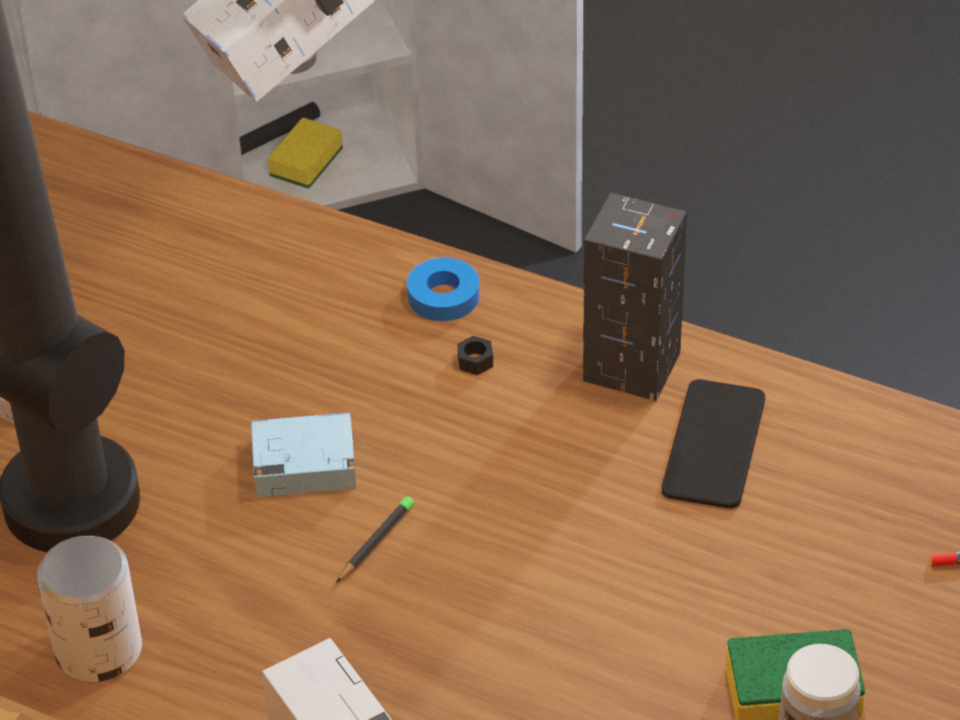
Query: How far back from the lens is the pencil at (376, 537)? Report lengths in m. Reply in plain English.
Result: Estimated at 2.28 m.
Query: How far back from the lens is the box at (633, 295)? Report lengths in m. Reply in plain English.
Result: Estimated at 2.32 m.
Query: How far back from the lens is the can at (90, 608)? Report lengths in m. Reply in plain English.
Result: Estimated at 2.11 m.
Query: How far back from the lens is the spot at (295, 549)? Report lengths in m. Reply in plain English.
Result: Estimated at 2.28 m.
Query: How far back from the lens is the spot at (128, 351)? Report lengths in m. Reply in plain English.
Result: Estimated at 2.46 m.
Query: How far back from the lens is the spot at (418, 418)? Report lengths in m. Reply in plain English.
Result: Estimated at 2.39 m.
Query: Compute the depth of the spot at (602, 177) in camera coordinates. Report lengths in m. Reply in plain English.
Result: Close to 3.65 m.
